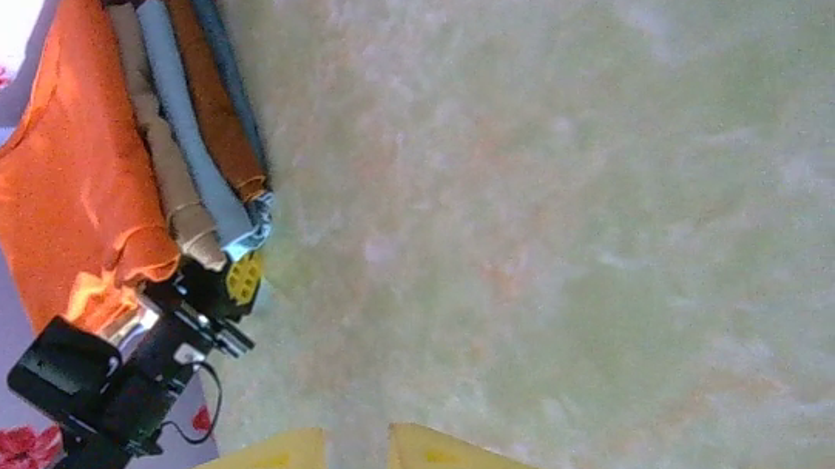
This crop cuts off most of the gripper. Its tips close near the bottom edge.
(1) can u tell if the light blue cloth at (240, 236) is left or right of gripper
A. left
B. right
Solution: A. left
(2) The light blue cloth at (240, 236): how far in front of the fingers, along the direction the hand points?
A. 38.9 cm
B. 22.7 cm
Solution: A. 38.9 cm
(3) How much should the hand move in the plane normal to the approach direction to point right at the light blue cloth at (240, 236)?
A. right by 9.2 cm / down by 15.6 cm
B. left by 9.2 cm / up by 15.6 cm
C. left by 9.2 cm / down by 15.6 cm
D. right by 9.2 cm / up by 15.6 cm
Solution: C. left by 9.2 cm / down by 15.6 cm
